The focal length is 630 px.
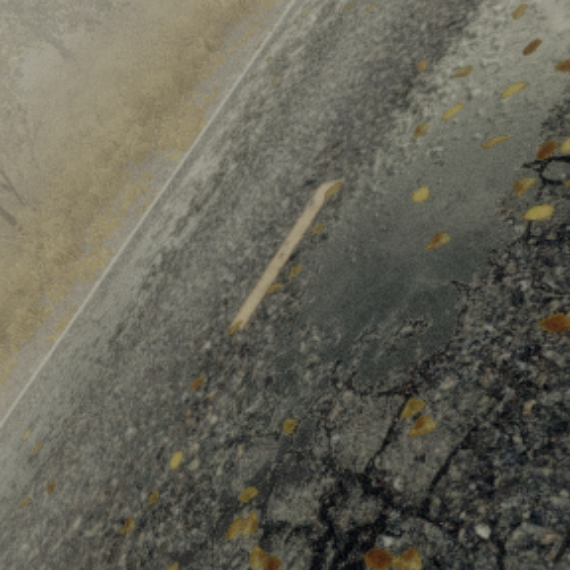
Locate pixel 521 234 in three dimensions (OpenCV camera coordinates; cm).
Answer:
(128, -23, 405)

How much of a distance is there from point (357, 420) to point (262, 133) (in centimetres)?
451

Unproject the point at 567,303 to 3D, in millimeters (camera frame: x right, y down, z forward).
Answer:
(1359, 142, 3547)

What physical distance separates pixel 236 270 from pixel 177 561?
9.04ft

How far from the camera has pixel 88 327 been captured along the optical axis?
7.29 m

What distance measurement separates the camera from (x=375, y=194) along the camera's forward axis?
520 centimetres

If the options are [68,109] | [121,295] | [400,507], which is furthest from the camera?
[68,109]

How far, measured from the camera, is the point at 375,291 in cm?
443

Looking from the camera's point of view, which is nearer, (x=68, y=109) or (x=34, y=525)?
(x=34, y=525)

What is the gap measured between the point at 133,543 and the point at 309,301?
7.05ft

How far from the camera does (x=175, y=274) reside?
657 centimetres

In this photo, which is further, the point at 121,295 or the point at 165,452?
the point at 121,295

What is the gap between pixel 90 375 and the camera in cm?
634

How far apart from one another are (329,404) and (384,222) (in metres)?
1.53

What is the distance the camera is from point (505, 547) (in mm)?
2810

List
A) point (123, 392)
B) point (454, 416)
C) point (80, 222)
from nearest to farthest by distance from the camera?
point (454, 416), point (123, 392), point (80, 222)

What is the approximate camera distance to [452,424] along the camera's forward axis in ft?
11.1

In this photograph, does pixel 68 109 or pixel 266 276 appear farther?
pixel 68 109

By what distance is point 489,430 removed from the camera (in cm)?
326

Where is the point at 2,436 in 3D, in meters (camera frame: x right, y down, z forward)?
(-3.35, 1.78, 6.90)

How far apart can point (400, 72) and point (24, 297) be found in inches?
281

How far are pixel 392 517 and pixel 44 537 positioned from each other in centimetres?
315

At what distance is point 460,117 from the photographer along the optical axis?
5205 millimetres
